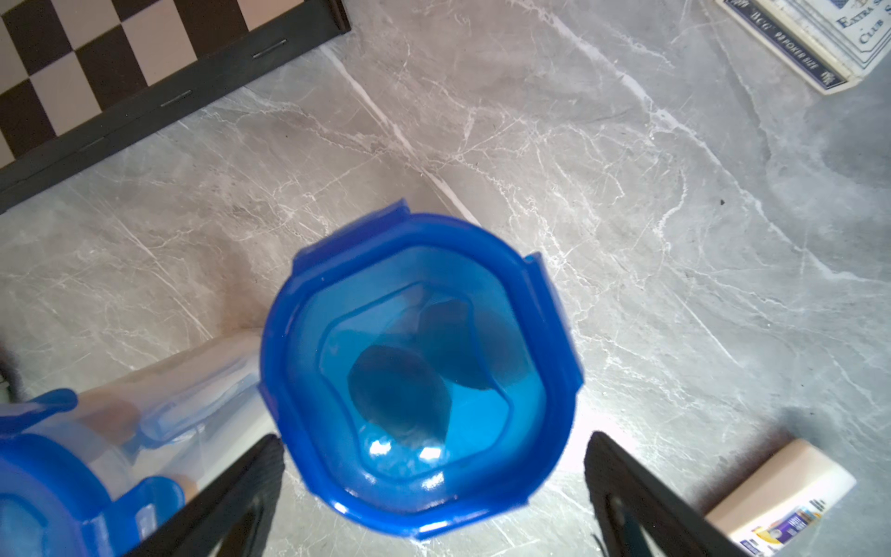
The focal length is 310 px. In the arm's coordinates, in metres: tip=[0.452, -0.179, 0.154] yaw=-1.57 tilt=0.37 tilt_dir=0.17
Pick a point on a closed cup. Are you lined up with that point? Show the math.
Closed cup: at (420, 376)
Spot straight below the gripper: (435, 450)
Error right in the picture ≈ -0.004 m
Error up in the picture ≈ 0.025 m
Picture right, in the arm's axes = (cos(yaw), sin(yaw)) = (cos(-1.57), sin(-1.57)) = (0.001, -1.000)
Picture up, in the arm's axes = (-sin(yaw), cos(yaw)) = (1.000, 0.001)
Move = error right · picture right + error up · picture up = -0.004 · (0.001, -1.000) + 0.025 · (1.000, 0.001) = (0.025, 0.004) m
Goal = tip + move = (0.452, -0.179) + (0.025, 0.004) = (0.477, -0.175) m
Distance to move = √(0.025² + 0.004²) = 0.025 m
Lined up (within 0.02 m)? 0.025 ≥ 0.02, so no
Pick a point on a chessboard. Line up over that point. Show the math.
Chessboard: at (96, 72)
Spot straight below the gripper: (435, 450)
Error right in the picture ≈ -0.213 m
Error up in the picture ≈ 0.154 m
Picture right, in the arm's axes = (cos(yaw), sin(yaw)) = (cos(-1.57), sin(-1.57)) = (0.001, -1.000)
Picture up, in the arm's axes = (-sin(yaw), cos(yaw)) = (1.000, 0.001)
Move = error right · picture right + error up · picture up = -0.213 · (0.001, -1.000) + 0.154 · (1.000, 0.001) = (0.154, 0.213) m
Goal = tip + move = (0.452, -0.179) + (0.154, 0.213) = (0.606, 0.034) m
Distance to move = √(0.154² + 0.213²) = 0.263 m
Lined up before moving (within 0.02 m)? 0.263 ≥ 0.02, so no
